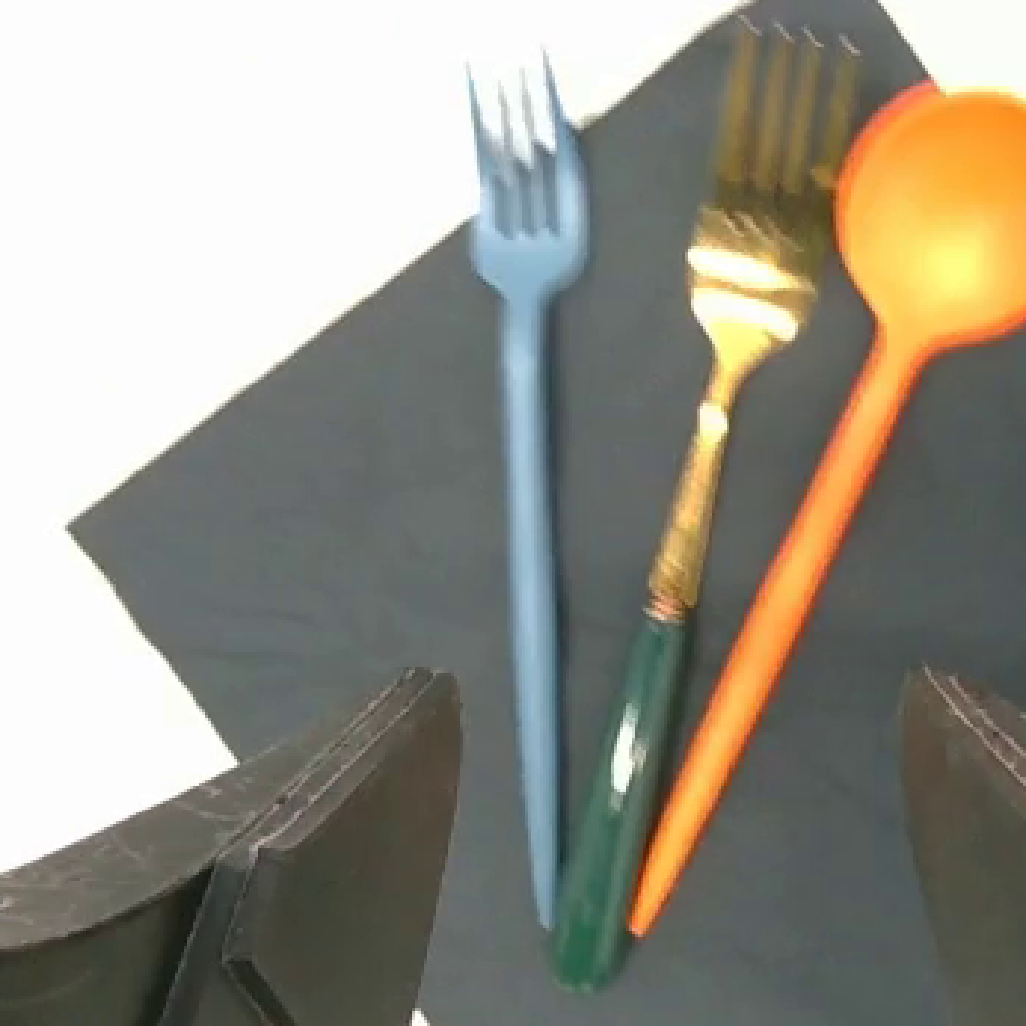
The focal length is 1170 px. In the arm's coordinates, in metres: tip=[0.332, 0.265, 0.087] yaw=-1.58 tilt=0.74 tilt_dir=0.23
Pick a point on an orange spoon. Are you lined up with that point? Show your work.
Orange spoon: at (959, 194)
Going straight down, the gripper lands at: (752, 565)
Error right in the picture ≈ 0.036 m
Error up in the picture ≈ 0.069 m
Picture right, in the arm's axes = (cos(yaw), sin(yaw)) = (cos(-1.58), sin(-1.58)) = (-0.009, -1.000)
Picture up, in the arm's axes = (-sin(yaw), cos(yaw)) = (1.000, -0.009)
Move = error right * picture right + error up * picture up = 0.036 * (-0.009, -1.000) + 0.069 * (1.000, -0.009) = (0.069, -0.037) m
New position = tip + move = (0.332, 0.265) + (0.069, -0.037) = (0.401, 0.228) m
Distance to move = sqrt(0.069^2 + (-0.037)^2) = 0.078 m
Lined up (within 0.02 m)? 0.078 >= 0.02, so no
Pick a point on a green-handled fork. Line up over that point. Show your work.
Green-handled fork: at (760, 241)
Going straight down, the gripper lands at: (752, 565)
Error right in the picture ≈ 0.000 m
Error up in the picture ≈ 0.062 m
Picture right, in the arm's axes = (cos(yaw), sin(yaw)) = (cos(-1.58), sin(-1.58)) = (-0.009, -1.000)
Picture up, in the arm's axes = (-sin(yaw), cos(yaw)) = (1.000, -0.009)
Move = error right * picture right + error up * picture up = 0.000 * (-0.009, -1.000) + 0.062 * (1.000, -0.009) = (0.062, -0.001) m
New position = tip + move = (0.332, 0.265) + (0.062, -0.001) = (0.394, 0.264) m
Distance to move = sqrt(0.062^2 + (-0.001)^2) = 0.062 m
Lined up already (within 0.02 m)? 0.062 >= 0.02, so no
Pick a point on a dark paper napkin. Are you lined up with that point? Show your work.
Dark paper napkin: at (312, 550)
Going straight down, the gripper lands at: (752, 565)
Error right in the picture ≈ -0.095 m
Error up in the picture ≈ -0.001 m
Picture right, in the arm's axes = (cos(yaw), sin(yaw)) = (cos(-1.58), sin(-1.58)) = (-0.009, -1.000)
Picture up, in the arm's axes = (-sin(yaw), cos(yaw)) = (1.000, -0.009)
Move = error right * picture right + error up * picture up = -0.095 * (-0.009, -1.000) + (-0.001) * (1.000, -0.009) = (0.000, 0.095) m
New position = tip + move = (0.332, 0.265) + (0.000, 0.095) = (0.332, 0.360) m
Distance to move = sqrt(0.000^2 + 0.095^2) = 0.095 m
Lined up (within 0.02 m)? 0.095 >= 0.02, so no
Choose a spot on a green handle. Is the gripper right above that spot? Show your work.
Green handle: at (615, 825)
Going straight down, the gripper lands at: (752, 565)
Error right in the picture ≈ -0.027 m
Error up in the picture ≈ -0.054 m
Picture right, in the arm's axes = (cos(yaw), sin(yaw)) = (cos(-1.58), sin(-1.58)) = (-0.009, -1.000)
Picture up, in the arm's axes = (-sin(yaw), cos(yaw)) = (1.000, -0.009)
Move = error right * picture right + error up * picture up = -0.027 * (-0.009, -1.000) + (-0.054) * (1.000, -0.009) = (-0.054, 0.027) m
New position = tip + move = (0.332, 0.265) + (-0.054, 0.027) = (0.278, 0.292) m
Distance to move = sqrt((-0.054)^2 + 0.027^2) = 0.060 m
Lined up (within 0.02 m)? 0.060 >= 0.02, so no
